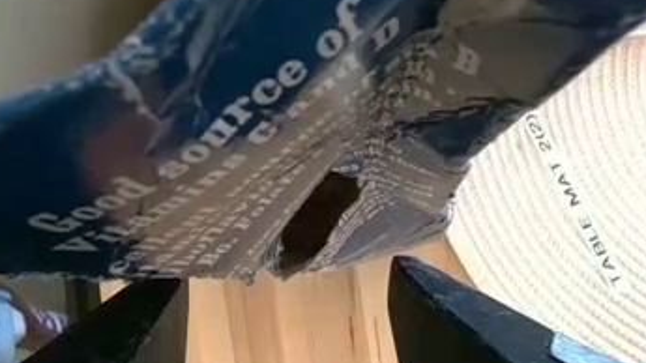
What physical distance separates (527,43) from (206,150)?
0.040 m

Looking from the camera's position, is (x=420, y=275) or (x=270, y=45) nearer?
(x=270, y=45)

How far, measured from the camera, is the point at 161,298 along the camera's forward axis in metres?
0.086

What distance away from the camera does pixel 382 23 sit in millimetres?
67

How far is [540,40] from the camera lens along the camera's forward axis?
0.244ft

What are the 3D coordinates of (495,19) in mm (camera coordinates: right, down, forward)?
(19, -18, 71)

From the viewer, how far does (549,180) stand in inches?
12.55

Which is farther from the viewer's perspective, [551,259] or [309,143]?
[551,259]

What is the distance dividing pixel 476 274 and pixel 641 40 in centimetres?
14.2

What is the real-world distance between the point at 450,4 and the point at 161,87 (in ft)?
0.108

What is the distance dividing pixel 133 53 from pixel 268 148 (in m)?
0.021

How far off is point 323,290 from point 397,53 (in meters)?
0.256

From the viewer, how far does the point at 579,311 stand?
0.311 metres

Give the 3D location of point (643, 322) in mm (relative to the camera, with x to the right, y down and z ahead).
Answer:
(151, 67, 309)

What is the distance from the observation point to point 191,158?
0.243 feet

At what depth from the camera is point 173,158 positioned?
0.241 ft

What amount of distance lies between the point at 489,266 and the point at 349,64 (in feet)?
0.864

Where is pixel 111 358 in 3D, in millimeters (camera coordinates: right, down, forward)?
(-24, 20, 67)

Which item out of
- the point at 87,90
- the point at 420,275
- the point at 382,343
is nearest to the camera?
the point at 87,90

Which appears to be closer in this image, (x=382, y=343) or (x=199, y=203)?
(x=199, y=203)

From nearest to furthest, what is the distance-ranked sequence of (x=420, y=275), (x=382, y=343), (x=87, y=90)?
(x=87, y=90), (x=420, y=275), (x=382, y=343)

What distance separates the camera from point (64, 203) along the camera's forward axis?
76 millimetres

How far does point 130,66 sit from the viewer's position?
0.064 meters
